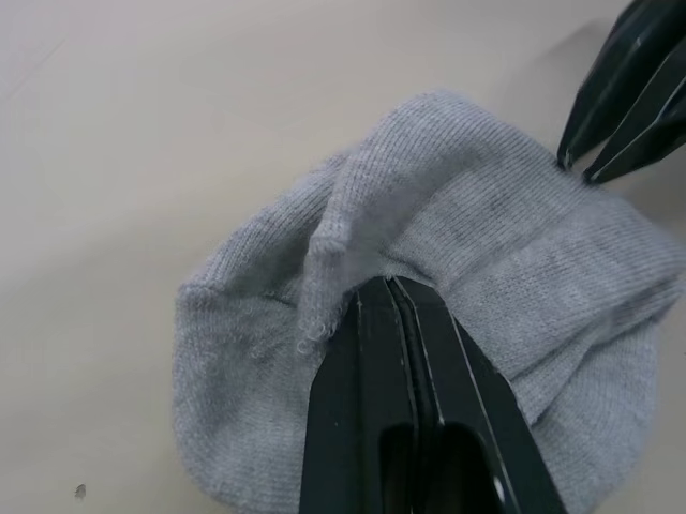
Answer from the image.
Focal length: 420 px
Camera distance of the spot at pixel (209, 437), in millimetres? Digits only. 77
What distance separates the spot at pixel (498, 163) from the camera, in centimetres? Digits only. 9.7
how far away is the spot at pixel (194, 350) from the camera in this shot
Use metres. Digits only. 0.082
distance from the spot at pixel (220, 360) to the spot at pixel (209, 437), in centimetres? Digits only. 1.4
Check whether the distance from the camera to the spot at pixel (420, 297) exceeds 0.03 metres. yes
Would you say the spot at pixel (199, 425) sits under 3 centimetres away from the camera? no
